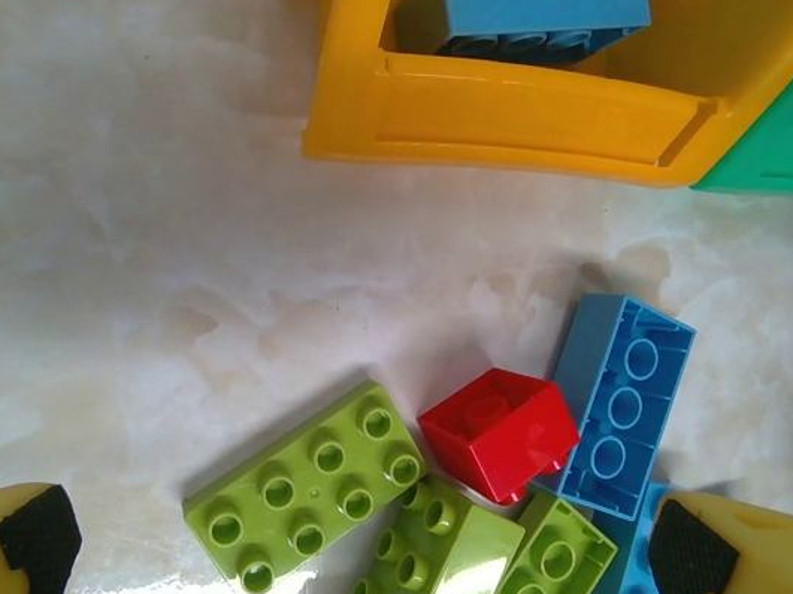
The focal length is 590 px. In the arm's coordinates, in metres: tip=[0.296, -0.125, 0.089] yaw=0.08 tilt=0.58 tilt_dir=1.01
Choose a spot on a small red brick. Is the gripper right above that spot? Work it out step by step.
Small red brick: pixel (501, 430)
Where the gripper would land: (262, 424)
Error right in the picture ≈ 0.056 m
Error up in the picture ≈ 0.001 m
Picture right, in the arm's axes = (cos(yaw), sin(yaw)) = (cos(0.08), sin(0.08)) = (0.997, 0.080)
Picture up, in the arm's axes = (-sin(yaw), cos(yaw)) = (-0.080, 0.997)
Move = error right * picture right + error up * picture up = 0.056 * (0.997, 0.080) + 0.001 * (-0.080, 0.997) = (0.056, 0.005) m
New position = tip + move = (0.296, -0.125) + (0.056, 0.005) = (0.352, -0.120) m
Length of the move = sqrt(0.056^2 + 0.005^2) = 0.056 m
Lined up (within 0.02 m)? 0.056 >= 0.02, so no
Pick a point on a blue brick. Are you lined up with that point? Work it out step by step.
Blue brick: pixel (624, 402)
Where the gripper would land: (262, 424)
Error right in the picture ≈ 0.110 m
Error up in the picture ≈ 0.003 m
Picture right, in the arm's axes = (cos(yaw), sin(yaw)) = (cos(0.08), sin(0.08)) = (0.997, 0.080)
Picture up, in the arm's axes = (-sin(yaw), cos(yaw)) = (-0.080, 0.997)
Move = error right * picture right + error up * picture up = 0.110 * (0.997, 0.080) + 0.003 * (-0.080, 0.997) = (0.109, 0.012) m
New position = tip + move = (0.296, -0.125) + (0.109, 0.012) = (0.405, -0.113) m
Length of the move = sqrt(0.109^2 + 0.012^2) = 0.110 m
Lined up (within 0.02 m)? 0.110 >= 0.02, so no
